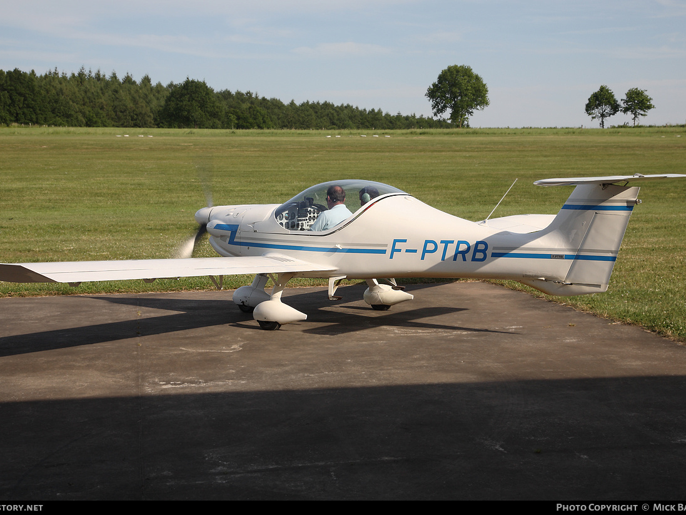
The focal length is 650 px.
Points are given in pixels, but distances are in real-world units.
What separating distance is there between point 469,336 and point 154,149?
5128 centimetres

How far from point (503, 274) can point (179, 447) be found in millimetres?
4713

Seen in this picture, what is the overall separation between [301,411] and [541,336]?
3.88 meters

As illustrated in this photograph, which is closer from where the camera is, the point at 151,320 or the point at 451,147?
the point at 151,320

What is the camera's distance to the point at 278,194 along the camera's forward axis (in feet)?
95.4

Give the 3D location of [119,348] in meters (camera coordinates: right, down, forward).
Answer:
(-2.73, 1.12, 7.89)

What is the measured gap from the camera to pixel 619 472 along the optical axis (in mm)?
4546

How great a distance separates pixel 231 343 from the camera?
322 inches

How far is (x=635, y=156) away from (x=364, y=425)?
50732mm

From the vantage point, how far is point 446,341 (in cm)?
816

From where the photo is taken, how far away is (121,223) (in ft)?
70.4

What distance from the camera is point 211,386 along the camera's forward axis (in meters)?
6.51

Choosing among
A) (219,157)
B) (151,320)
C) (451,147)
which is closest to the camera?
(151,320)

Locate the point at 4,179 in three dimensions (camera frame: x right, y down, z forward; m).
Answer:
(-17.96, -4.12, 34.25)

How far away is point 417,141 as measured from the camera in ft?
226

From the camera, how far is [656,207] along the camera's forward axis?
1019 inches

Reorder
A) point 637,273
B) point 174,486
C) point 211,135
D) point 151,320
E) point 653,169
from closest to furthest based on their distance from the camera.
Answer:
point 174,486
point 151,320
point 637,273
point 653,169
point 211,135

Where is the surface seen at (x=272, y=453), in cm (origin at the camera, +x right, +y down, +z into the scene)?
(-54, 149, 492)

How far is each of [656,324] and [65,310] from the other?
8.55m

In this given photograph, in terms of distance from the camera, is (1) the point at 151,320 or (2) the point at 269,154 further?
(2) the point at 269,154

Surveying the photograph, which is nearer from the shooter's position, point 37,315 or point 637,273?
point 37,315

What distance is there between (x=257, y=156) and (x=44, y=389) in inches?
1770

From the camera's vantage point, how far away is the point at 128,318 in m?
9.48
